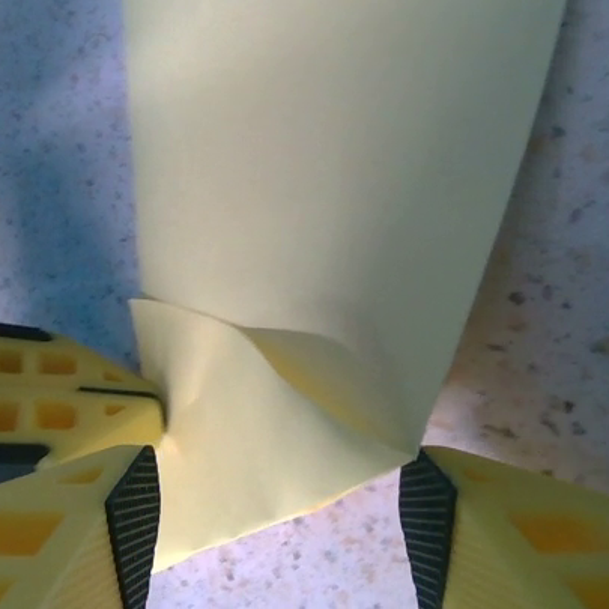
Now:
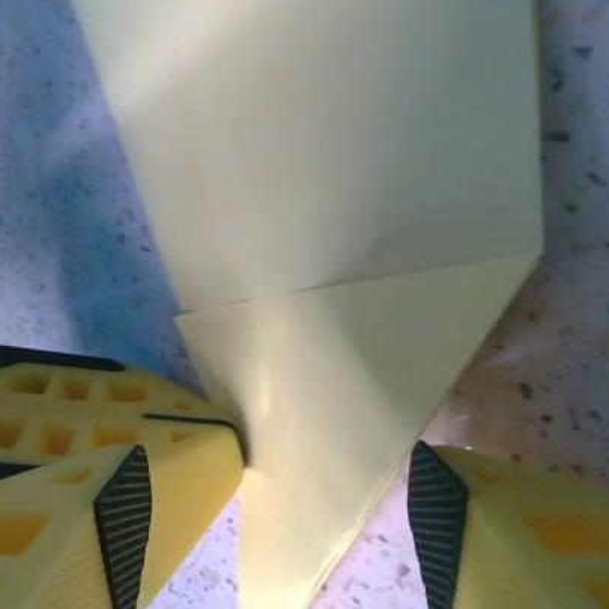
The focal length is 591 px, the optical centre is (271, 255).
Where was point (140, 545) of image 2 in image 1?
on the gripper
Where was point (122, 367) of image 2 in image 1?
moved
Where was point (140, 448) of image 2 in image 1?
on the gripper
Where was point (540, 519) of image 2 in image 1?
on the gripper
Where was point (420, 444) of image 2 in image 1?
on the gripper
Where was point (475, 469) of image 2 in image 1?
on the gripper
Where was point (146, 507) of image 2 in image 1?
on the gripper
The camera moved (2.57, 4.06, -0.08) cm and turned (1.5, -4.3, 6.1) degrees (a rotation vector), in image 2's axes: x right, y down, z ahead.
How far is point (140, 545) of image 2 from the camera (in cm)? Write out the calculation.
Same point in image 1: it moves with the camera, so can't triangulate
Depth by eye: about 8.9 cm
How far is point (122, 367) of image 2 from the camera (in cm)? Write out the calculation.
Same point in image 1: it moved, so can't triangulate
Depth by eye: about 15.5 cm
